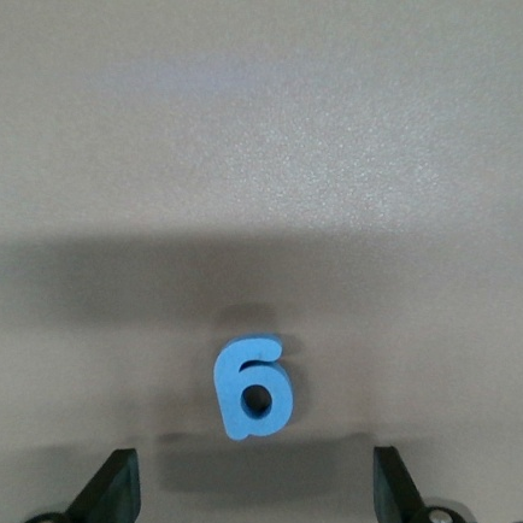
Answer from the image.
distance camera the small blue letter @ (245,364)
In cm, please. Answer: approx. 15.0 centimetres
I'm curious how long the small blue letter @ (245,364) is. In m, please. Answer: approx. 0.033 metres
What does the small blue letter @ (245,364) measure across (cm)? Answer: approx. 2.3 centimetres
